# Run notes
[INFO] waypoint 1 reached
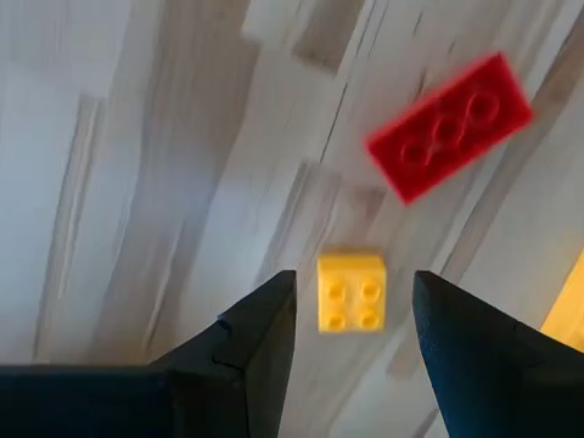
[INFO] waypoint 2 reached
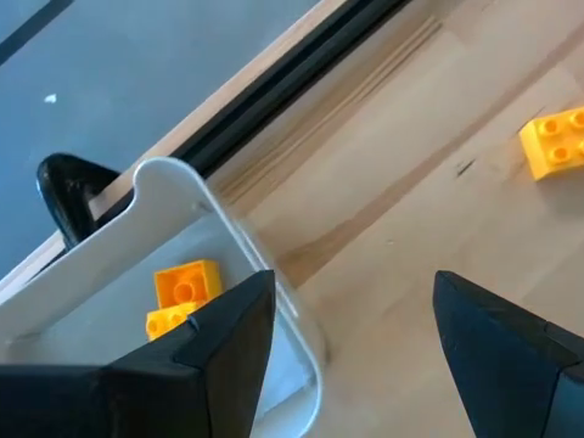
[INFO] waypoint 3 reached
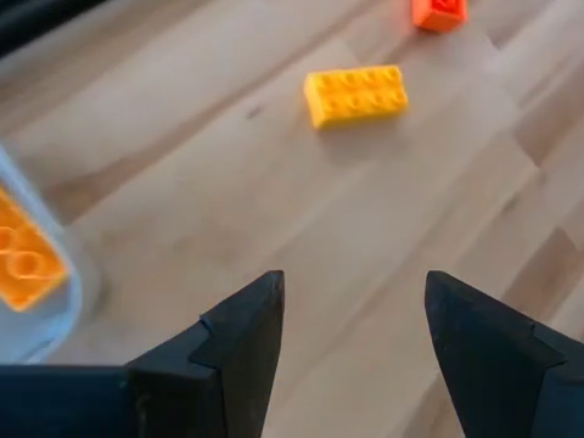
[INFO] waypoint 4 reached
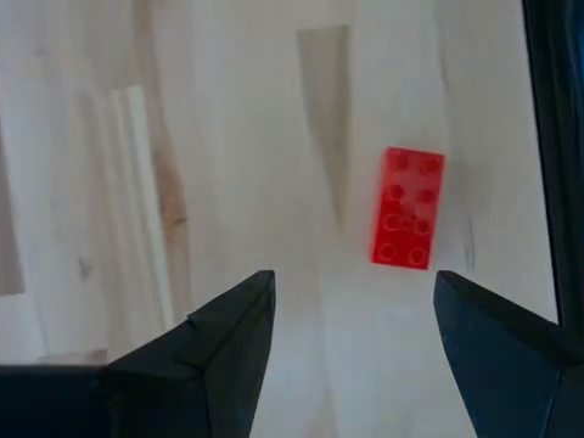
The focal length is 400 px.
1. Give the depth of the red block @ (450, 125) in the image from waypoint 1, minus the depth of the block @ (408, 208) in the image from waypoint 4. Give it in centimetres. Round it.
-5
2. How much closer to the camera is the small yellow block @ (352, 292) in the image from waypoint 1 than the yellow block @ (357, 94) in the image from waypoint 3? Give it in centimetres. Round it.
7
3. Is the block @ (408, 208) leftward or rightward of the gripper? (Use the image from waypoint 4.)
right
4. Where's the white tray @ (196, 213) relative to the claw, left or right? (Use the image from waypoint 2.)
left
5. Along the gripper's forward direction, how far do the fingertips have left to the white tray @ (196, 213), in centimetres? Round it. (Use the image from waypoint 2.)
14
